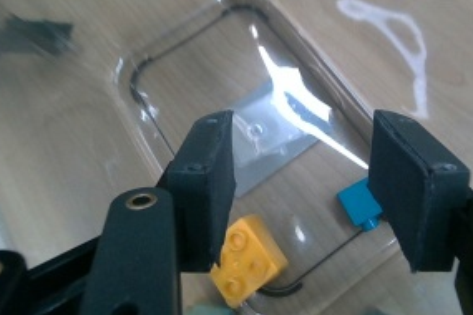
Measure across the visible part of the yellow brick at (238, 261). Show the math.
Real size ≈ 3.5 cm
Endpoints: (214, 281), (272, 236)
Apparent size = sqrt((272 - 214)^2 + (281 - 236)^2) = 73 px
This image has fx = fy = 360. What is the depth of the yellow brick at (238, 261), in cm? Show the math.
Depth = focal length * real size / apparent size = 360 * 3.5 / 73 = 17.3 cm
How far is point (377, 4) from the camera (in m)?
0.246
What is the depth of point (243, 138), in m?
0.221
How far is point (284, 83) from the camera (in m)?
0.231
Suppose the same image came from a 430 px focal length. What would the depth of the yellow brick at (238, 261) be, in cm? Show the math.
Depth = focal length * real size / apparent size = 430 * 3.5 / 73 = 20.6 cm
